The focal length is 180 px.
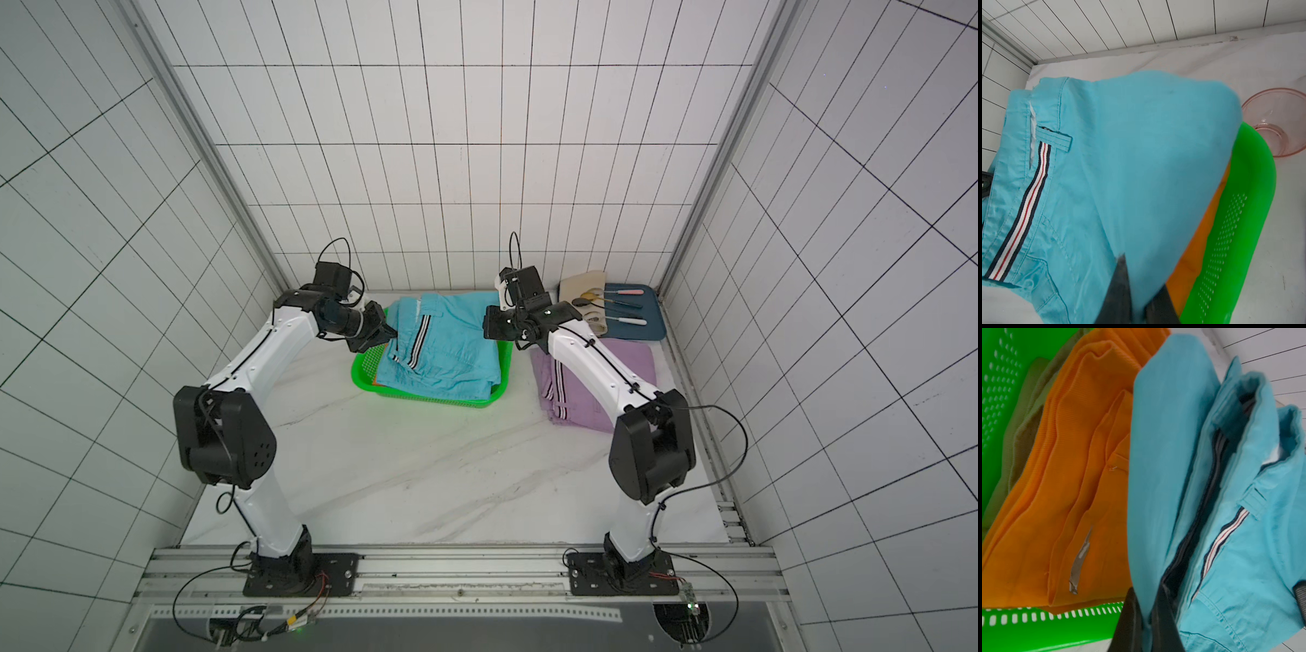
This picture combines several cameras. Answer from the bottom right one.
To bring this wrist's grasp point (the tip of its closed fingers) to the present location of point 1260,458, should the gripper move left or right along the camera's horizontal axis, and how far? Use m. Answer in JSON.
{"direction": "right", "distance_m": 0.061}

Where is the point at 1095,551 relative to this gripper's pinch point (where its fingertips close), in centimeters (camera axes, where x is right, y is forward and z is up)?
(-4.8, 9.5, -1.1)

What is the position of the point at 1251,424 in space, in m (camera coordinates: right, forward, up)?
(0.048, 0.083, 0.027)

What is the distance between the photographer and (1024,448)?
16.0 centimetres

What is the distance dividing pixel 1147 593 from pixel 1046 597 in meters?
0.14

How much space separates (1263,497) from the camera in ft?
0.40

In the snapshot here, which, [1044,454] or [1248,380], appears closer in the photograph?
[1248,380]

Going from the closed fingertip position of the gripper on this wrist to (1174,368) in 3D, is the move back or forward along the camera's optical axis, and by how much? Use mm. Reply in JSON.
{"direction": "back", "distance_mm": 22}

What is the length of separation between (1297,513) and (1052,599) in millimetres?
244

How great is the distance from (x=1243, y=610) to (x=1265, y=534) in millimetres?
78

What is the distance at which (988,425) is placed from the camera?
0.16 m

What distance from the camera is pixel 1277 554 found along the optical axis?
0.593 feet

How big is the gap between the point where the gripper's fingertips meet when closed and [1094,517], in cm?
10.0

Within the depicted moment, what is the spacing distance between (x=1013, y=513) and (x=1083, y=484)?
0.06 meters

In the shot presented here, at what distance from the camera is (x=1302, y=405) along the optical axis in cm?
48.9

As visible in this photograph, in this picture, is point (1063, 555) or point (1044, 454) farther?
point (1063, 555)

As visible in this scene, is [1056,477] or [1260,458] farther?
[1056,477]

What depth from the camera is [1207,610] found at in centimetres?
19.1

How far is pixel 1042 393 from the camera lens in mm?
156

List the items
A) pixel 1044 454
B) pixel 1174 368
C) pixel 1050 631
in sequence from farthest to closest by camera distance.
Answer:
1. pixel 1050 631
2. pixel 1044 454
3. pixel 1174 368

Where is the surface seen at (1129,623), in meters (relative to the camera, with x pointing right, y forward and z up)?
(-0.006, 0.066, -0.045)

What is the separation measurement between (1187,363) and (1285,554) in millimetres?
193

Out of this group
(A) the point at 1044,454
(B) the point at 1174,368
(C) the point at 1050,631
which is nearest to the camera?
(B) the point at 1174,368

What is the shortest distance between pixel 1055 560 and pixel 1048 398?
5.12 inches

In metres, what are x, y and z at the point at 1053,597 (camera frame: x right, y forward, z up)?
(-0.085, 0.165, -0.093)

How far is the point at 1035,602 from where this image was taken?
0.16 metres

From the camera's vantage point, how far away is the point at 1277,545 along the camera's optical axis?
176 mm
